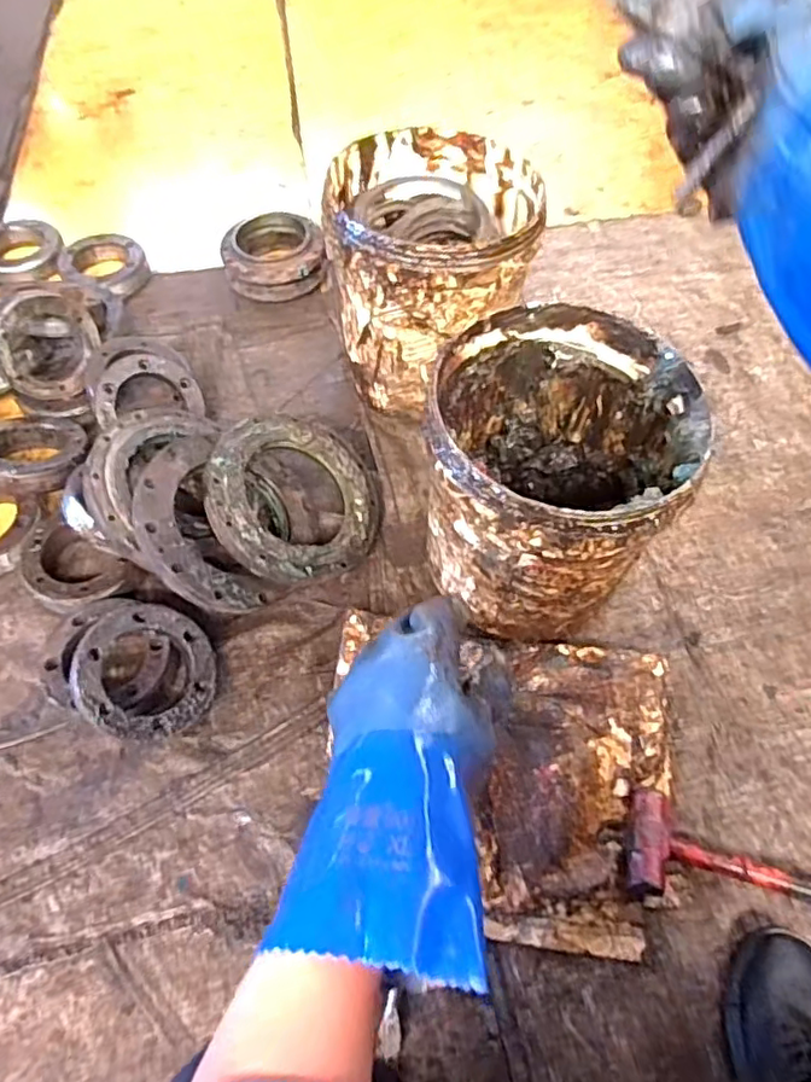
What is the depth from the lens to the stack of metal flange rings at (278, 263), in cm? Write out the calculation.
Opposite edges: (220, 257), (325, 257)
Real span across the line of sight ≈ 20.0 cm
Span in pixels = 325 - 220 = 105 px
Focal length ≈ 680 px
Distance from the camera = focal length · real span / span in pixels = 680 · 20.0 / 105 = 129.5 cm
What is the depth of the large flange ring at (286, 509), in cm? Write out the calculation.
Opposite edges: (202, 497), (379, 497)
Real span across the line of sight ≈ 25.1 cm
Span in pixels = 379 - 202 = 177 px
Distance from the camera = focal length · real span / span in pixels = 680 · 25.1 / 177 = 96.4 cm
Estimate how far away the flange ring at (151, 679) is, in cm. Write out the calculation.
Opposite edges: (68, 671), (217, 671)
Real span across the line of sight ≈ 18.8 cm
Span in pixels = 217 - 68 = 149 px
Distance from the camera = focal length · real span / span in pixels = 680 · 18.8 / 149 = 85.8 cm
